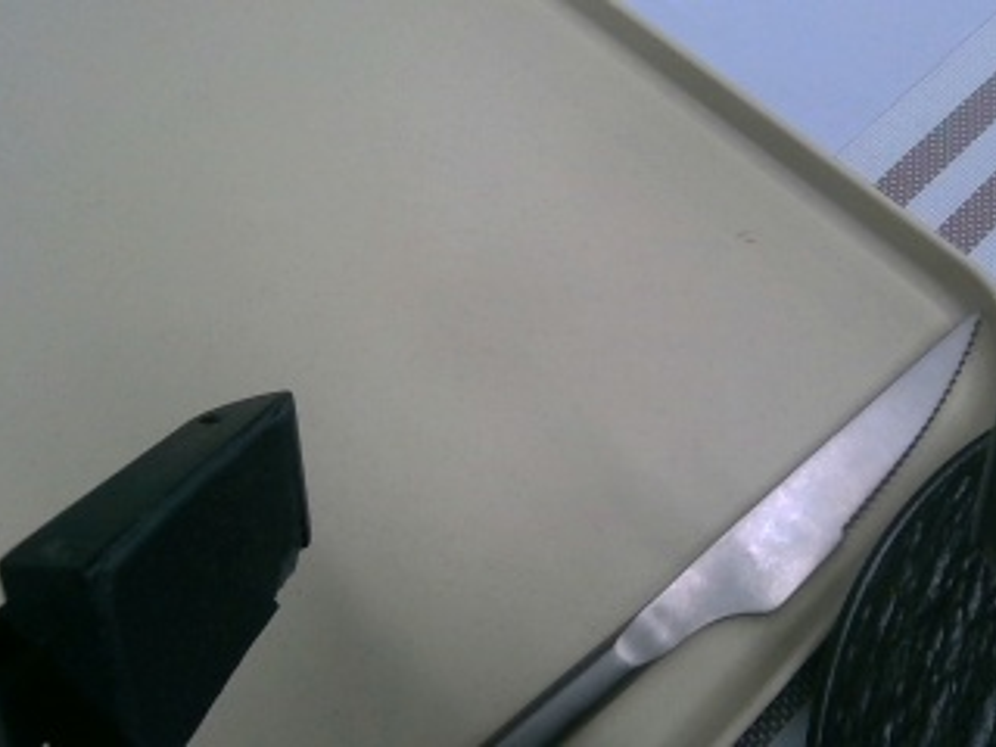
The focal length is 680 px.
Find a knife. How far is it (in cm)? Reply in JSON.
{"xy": [785, 546], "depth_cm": 16.7}
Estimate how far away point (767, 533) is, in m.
0.169
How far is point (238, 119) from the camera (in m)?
0.223
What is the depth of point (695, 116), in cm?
21.3
